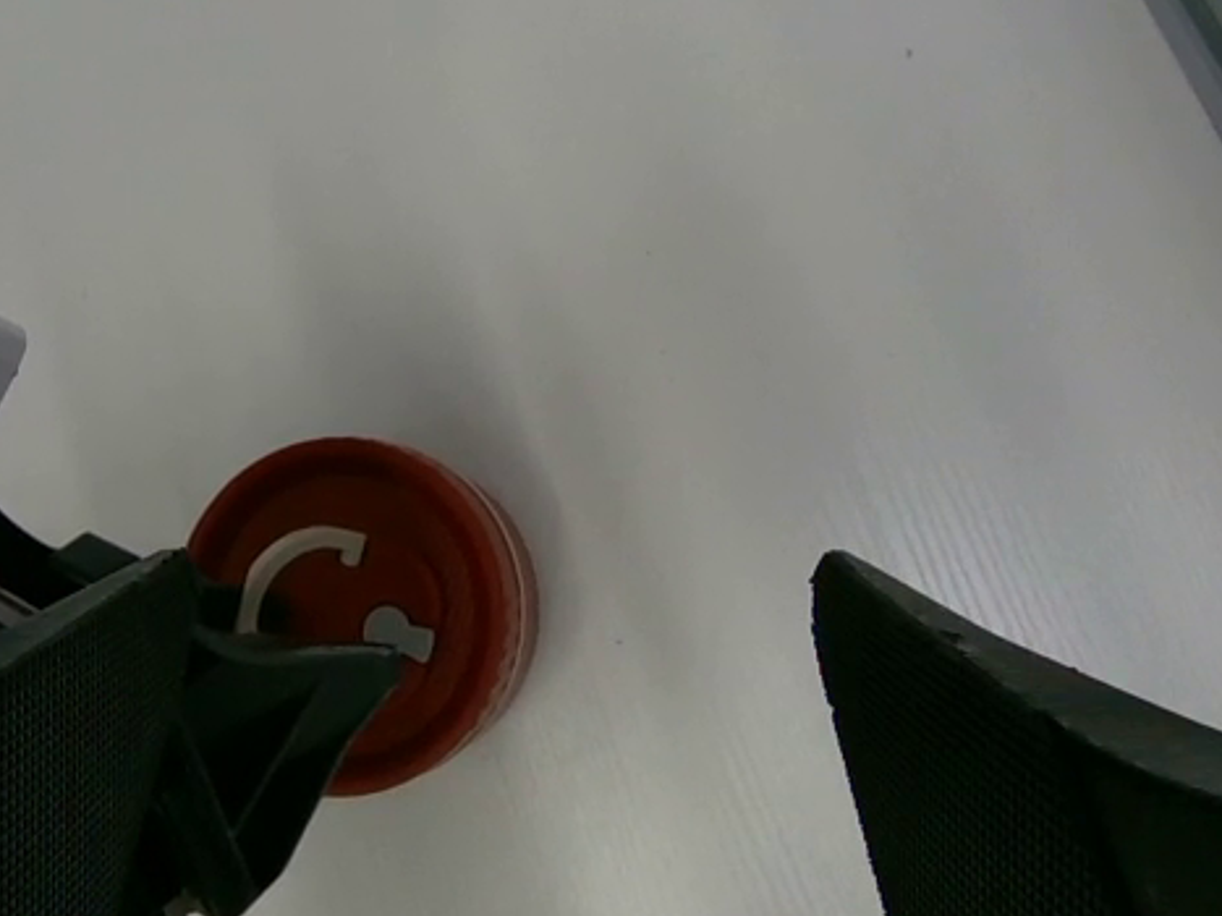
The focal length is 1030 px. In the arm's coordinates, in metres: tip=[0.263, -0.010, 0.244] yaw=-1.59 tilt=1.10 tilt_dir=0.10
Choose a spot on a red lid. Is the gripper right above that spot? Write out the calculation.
Red lid: at (372, 545)
Where the gripper would land: (650, 613)
Offset right in the image ≈ -0.083 m
Offset up in the image ≈ 0.019 m
Image right, in the arm's axes = (cos(yaw), sin(yaw)) = (cos(-1.59), sin(-1.59)) = (-0.019, -1.000)
Image up, in the arm's axes = (-sin(yaw), cos(yaw)) = (1.000, -0.019)
Move = offset right * image right + offset up * image up = -0.083 * (-0.019, -1.000) + 0.019 * (1.000, -0.019) = (0.021, 0.083) m
Goal = tip + move = (0.263, -0.010) + (0.021, 0.083) = (0.284, 0.073) m
Length of the move = sqrt(0.021^2 + 0.083^2) = 0.086 m
Lined up (within 0.02 m)? 0.086 >= 0.02, so no
